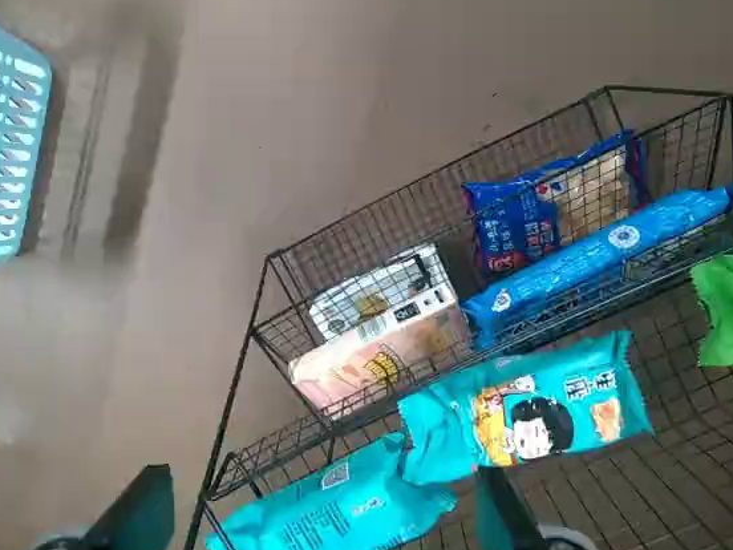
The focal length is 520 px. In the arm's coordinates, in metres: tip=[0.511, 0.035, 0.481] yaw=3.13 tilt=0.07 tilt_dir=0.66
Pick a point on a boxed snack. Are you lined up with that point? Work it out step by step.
Boxed snack: at (376, 328)
Spot straight below the gripper: (370, 279)
Error right in the picture ≈ 0.009 m
Error up in the picture ≈ -0.022 m
Picture right, in the arm's axes = (cos(yaw), sin(yaw)) = (cos(3.13), sin(3.13)) = (-1.000, 0.012)
Picture up, in the arm's axes = (-sin(yaw), cos(yaw)) = (-0.012, -1.000)
Move = error right × picture right + error up × picture up = 0.009 × (-1.000, 0.012) + (-0.022) × (-0.012, -1.000) = (-0.009, 0.022) m
Goal = tip + move = (0.511, 0.035) + (-0.009, 0.022) = (0.502, 0.057) m
Distance to move = √((-0.009)² + 0.022²) = 0.024 m
Lined up (within 0.02 m)? 0.024 ≥ 0.02, so no
